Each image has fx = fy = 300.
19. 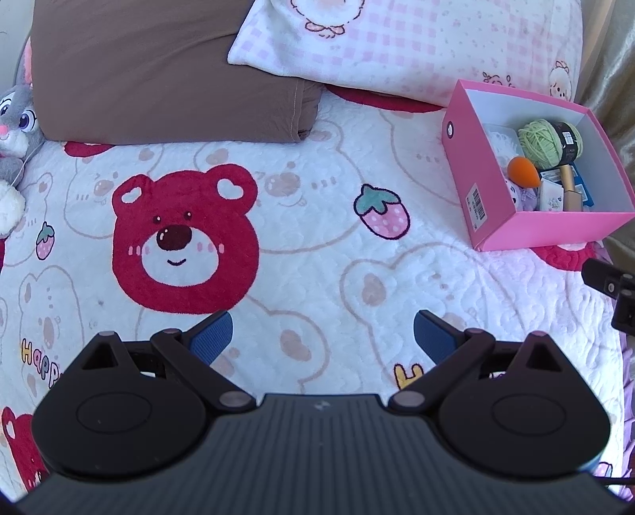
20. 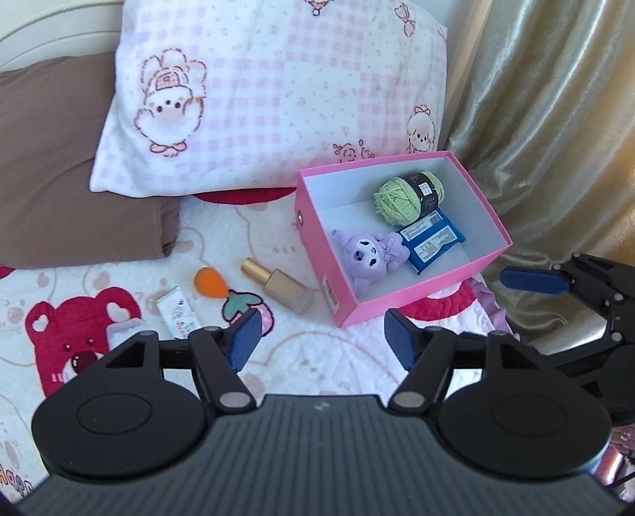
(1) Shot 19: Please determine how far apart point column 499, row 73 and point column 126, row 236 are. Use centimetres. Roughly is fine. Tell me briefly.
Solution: 63cm or so.
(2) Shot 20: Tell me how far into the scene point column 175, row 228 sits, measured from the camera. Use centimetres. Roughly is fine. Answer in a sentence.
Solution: I'd say 43cm.
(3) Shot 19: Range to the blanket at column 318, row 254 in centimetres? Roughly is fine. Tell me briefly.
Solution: Roughly 34cm.
